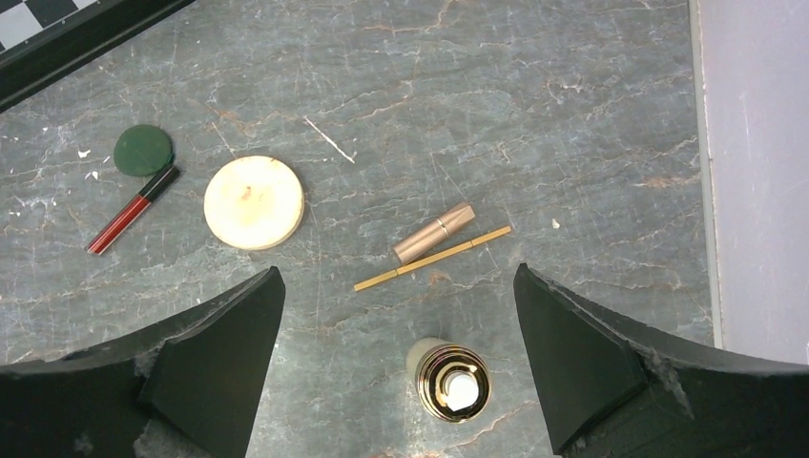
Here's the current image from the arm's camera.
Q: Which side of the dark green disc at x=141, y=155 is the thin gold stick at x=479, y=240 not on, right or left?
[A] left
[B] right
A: [A] left
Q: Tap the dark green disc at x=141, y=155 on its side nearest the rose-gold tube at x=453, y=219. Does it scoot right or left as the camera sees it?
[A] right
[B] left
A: [B] left
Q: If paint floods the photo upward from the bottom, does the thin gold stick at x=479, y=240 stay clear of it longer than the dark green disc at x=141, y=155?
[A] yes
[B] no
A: [B] no
